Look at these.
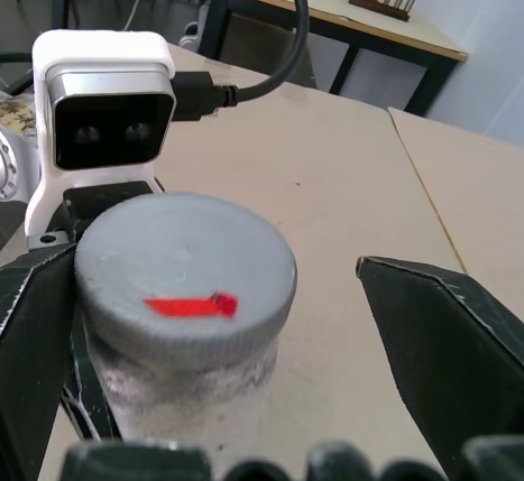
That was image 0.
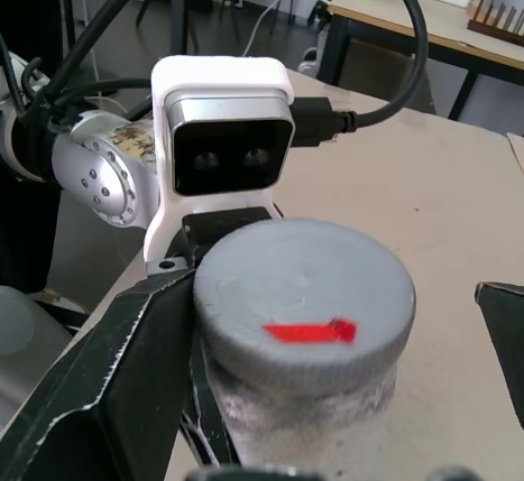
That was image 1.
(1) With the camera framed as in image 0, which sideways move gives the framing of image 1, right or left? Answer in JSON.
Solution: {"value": "left"}
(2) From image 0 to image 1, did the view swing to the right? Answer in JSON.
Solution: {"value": "no"}
